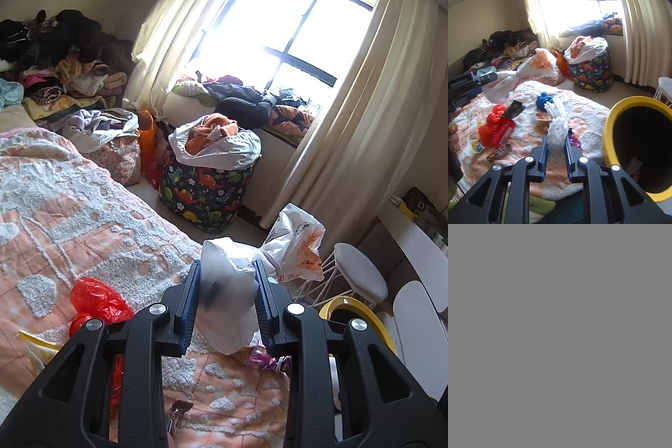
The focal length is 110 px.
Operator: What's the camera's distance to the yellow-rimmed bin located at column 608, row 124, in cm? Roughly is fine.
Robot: I'd estimate 19 centimetres.
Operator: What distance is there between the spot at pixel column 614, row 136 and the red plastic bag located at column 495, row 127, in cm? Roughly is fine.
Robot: Roughly 30 centimetres in a straight line.
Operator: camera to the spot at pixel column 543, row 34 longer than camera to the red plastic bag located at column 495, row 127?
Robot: yep
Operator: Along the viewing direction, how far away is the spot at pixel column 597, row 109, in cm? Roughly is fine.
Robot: It's 29 centimetres away.
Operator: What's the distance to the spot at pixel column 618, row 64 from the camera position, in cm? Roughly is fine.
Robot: Estimated at 105 centimetres.
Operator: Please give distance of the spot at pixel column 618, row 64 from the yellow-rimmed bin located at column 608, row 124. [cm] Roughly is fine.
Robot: 122 centimetres
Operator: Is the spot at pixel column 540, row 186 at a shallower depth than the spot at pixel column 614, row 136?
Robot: yep
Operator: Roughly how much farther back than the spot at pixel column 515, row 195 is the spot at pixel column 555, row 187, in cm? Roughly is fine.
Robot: 12 centimetres, approximately.
